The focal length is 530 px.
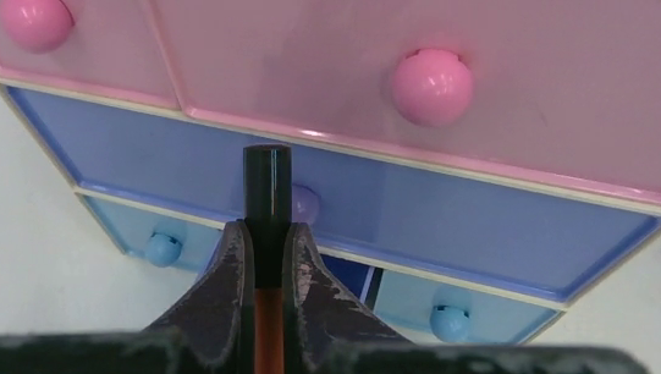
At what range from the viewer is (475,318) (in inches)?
10.15

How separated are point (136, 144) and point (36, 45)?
6.1cm

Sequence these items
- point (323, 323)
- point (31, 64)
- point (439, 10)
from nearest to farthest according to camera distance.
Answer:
point (323, 323)
point (439, 10)
point (31, 64)

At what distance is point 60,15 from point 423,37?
100 millimetres

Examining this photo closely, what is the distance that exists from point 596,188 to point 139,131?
15.0 centimetres

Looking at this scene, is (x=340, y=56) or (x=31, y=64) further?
(x=31, y=64)

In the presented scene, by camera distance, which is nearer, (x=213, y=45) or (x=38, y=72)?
(x=213, y=45)

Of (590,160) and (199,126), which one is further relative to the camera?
(199,126)

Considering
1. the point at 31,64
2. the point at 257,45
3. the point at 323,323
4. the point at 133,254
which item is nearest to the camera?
the point at 323,323

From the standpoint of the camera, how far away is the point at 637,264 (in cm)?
32.1

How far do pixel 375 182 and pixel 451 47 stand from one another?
0.07 m

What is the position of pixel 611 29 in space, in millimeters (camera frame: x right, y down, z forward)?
(57, -32, 112)

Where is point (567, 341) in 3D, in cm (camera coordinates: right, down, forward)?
(12.6, 8.3, 29.7)

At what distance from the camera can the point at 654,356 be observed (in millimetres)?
294

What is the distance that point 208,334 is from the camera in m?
0.07

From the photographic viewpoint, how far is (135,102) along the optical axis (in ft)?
0.56

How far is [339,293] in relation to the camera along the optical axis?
0.09 meters

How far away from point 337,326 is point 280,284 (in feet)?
0.07

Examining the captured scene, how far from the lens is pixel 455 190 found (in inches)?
6.82

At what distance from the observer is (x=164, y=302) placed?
30.2 centimetres

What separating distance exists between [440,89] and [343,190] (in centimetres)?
7.2

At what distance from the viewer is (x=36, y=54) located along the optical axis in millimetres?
148

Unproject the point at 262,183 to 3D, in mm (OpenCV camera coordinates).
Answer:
(-18, -1, 134)
